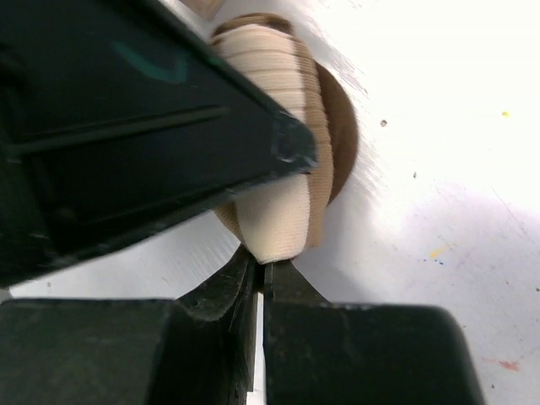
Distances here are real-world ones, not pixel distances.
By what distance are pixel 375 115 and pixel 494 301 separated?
0.085 m

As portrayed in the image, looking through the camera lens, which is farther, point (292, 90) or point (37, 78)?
point (292, 90)

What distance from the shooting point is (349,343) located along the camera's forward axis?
0.031 meters

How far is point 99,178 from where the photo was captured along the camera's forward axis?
7.3cm

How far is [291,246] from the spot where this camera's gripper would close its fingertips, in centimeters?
3.8

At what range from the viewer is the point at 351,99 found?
14.3cm

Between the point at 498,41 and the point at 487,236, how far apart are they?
0.072 meters

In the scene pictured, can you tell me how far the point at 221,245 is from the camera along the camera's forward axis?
17.4 cm

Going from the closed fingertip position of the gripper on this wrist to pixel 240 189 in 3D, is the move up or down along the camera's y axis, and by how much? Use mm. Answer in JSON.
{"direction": "up", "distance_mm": 22}

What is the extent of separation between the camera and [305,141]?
105 mm

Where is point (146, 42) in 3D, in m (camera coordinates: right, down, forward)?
(-0.030, -0.037, 0.077)

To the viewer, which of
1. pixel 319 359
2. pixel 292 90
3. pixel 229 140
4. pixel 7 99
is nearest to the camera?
pixel 319 359

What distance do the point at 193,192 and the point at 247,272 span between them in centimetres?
2.9

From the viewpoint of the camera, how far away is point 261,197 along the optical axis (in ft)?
0.374

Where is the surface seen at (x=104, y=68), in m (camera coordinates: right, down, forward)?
(-0.038, -0.029, 0.072)

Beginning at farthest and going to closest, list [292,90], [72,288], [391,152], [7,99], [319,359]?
1. [72,288]
2. [391,152]
3. [292,90]
4. [7,99]
5. [319,359]

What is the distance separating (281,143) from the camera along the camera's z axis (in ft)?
0.329

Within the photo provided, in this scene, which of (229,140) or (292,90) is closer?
(229,140)

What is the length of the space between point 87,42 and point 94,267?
7.31 inches

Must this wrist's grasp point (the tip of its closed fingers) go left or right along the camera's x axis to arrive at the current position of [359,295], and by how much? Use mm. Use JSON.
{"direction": "right", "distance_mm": 41}

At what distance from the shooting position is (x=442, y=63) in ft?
0.419

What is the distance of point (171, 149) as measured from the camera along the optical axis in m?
0.082

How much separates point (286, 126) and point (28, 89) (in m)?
0.063

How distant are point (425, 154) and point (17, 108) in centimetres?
12.9

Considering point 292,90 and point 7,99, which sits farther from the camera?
point 292,90

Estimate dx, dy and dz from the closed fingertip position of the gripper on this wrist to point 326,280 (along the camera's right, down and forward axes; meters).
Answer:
(0.028, 0.018, 0.001)

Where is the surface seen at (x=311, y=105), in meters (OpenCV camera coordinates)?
(0.012, -0.034, 0.117)
